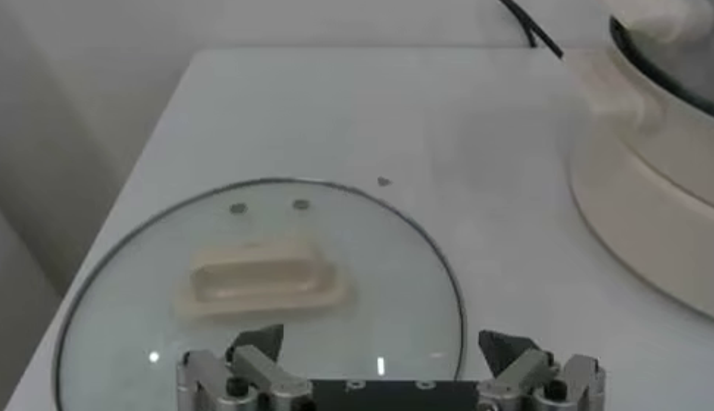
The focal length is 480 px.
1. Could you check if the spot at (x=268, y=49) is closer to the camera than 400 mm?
No
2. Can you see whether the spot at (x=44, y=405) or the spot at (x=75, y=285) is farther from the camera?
spot at (x=75, y=285)
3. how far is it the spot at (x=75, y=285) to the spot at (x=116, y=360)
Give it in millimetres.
84
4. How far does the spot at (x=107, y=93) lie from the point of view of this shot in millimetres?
684
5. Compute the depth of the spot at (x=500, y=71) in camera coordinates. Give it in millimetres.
608
